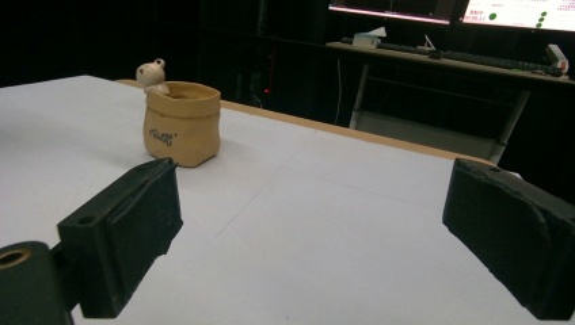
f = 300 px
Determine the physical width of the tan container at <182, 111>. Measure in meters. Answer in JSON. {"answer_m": 0.077}
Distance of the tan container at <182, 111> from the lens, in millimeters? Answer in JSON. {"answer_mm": 293}
